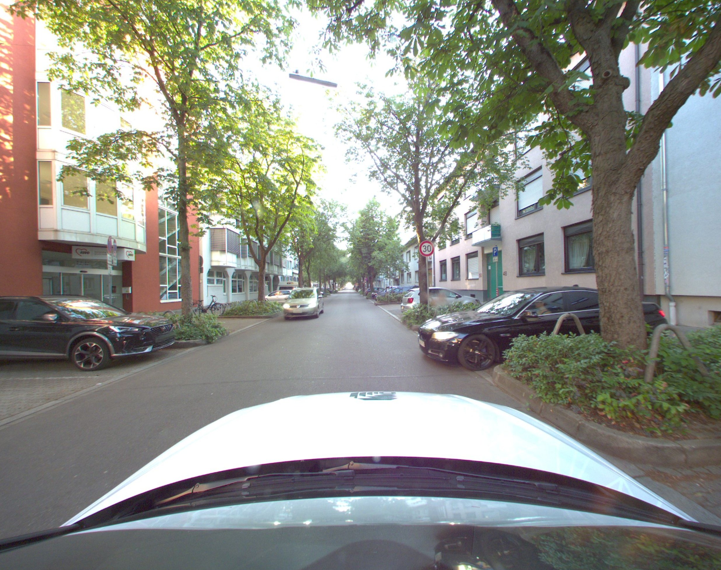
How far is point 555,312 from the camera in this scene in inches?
207

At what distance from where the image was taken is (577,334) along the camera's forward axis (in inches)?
146

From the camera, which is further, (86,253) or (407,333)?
(86,253)

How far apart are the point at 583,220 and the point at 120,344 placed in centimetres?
1462

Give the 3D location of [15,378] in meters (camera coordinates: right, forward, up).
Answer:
(-6.47, 5.54, -1.73)

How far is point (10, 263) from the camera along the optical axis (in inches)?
382

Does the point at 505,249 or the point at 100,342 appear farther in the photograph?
the point at 505,249

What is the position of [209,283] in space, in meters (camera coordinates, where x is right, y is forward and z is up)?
(-12.37, 23.70, 0.11)

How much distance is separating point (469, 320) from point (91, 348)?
7.77m

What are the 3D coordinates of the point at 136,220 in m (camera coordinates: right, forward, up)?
(-10.23, 13.29, 2.92)

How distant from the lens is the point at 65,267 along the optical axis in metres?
12.0

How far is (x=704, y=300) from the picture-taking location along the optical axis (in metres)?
6.92

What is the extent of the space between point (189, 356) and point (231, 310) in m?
9.64

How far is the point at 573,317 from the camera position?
4318 millimetres

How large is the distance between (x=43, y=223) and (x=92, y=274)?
3138mm

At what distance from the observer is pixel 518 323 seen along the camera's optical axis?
5151mm

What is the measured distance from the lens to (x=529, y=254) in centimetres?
1455

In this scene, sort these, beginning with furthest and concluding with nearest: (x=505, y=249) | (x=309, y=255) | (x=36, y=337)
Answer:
(x=309, y=255), (x=505, y=249), (x=36, y=337)

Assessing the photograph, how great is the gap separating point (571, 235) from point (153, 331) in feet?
47.5

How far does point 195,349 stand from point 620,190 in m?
9.27

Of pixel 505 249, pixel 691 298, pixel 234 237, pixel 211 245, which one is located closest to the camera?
pixel 691 298

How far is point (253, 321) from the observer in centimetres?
1421

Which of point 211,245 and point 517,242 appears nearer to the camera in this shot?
point 517,242
